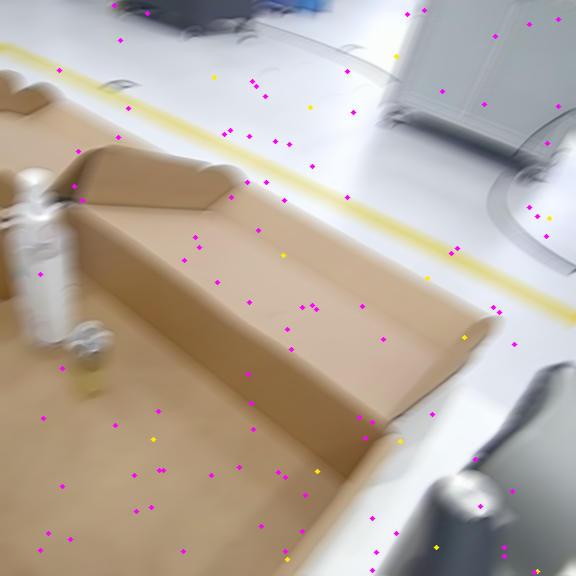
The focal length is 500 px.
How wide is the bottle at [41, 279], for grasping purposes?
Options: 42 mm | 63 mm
42 mm

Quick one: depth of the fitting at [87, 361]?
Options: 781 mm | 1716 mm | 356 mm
356 mm

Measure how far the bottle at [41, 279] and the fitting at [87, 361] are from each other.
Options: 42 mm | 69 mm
69 mm

